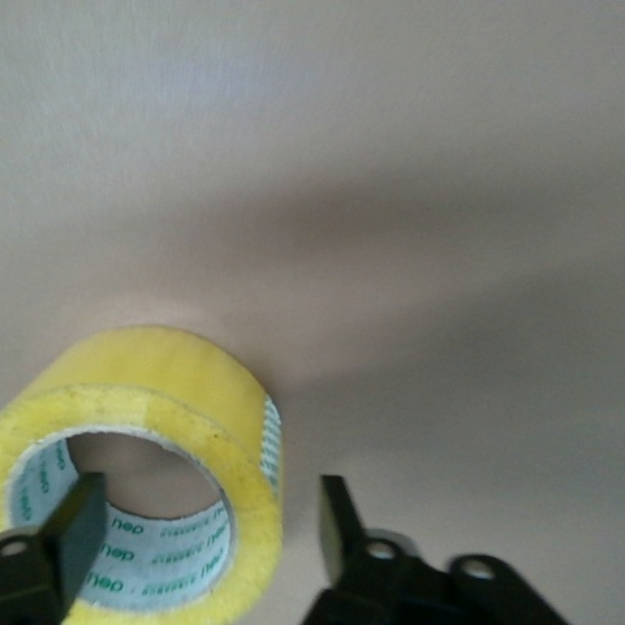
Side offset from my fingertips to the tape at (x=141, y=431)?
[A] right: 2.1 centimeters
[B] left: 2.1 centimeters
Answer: [B] left: 2.1 centimeters
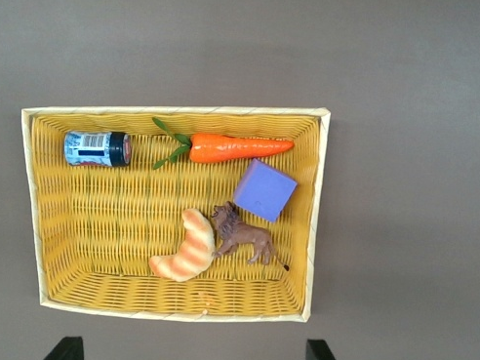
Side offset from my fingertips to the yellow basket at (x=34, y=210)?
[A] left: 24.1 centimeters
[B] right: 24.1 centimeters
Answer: [A] left: 24.1 centimeters
